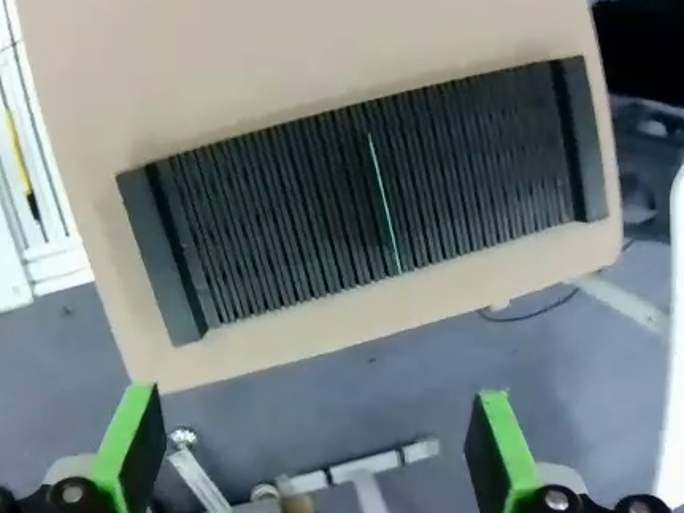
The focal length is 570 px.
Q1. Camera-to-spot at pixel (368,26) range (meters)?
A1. 0.53 meters

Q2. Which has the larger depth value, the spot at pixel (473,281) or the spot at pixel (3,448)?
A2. the spot at pixel (3,448)

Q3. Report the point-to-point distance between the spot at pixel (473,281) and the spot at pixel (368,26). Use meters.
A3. 0.30 meters

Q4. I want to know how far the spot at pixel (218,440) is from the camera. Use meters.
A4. 1.59 meters

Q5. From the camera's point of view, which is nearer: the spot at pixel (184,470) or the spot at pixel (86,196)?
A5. the spot at pixel (86,196)

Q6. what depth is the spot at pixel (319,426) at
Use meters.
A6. 1.64 meters

